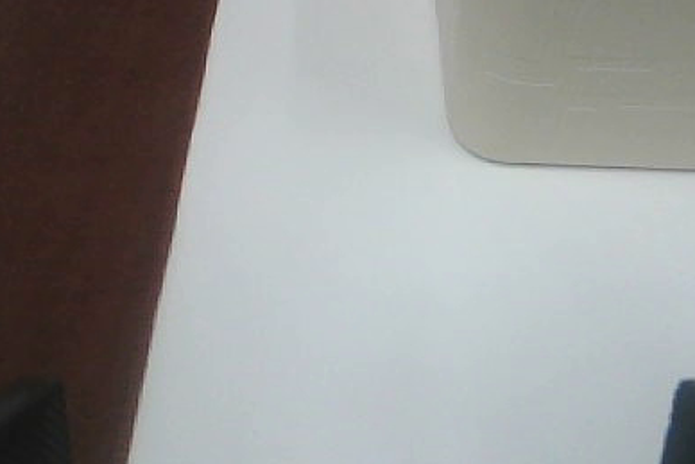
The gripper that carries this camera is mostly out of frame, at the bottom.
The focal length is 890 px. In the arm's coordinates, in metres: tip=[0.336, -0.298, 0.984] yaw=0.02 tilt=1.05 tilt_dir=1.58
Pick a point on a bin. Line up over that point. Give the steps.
Bin: pixel (654, 13)
Going straight down, the gripper lands: below the picture
Gap right in the picture ≈ 0.133 m
Gap up in the picture ≈ 0.263 m
Picture right, in the arm's axes = (cos(yaw), sin(yaw)) = (cos(0.02), sin(0.02)) = (1.000, 0.020)
Picture up, in the arm's axes = (-sin(yaw), cos(yaw)) = (-0.020, 1.000)
Move = gap right × picture right + gap up × picture up = 0.133 × (1.000, 0.020) + 0.263 × (-0.020, 1.000) = (0.128, 0.266) m
New position = tip + move = (0.336, -0.298) + (0.128, 0.266) = (0.464, -0.032) m
Distance to move = √(0.128² + 0.266²) = 0.295 m
Lined up already (within 0.02 m)? 0.295 ≥ 0.02, so no
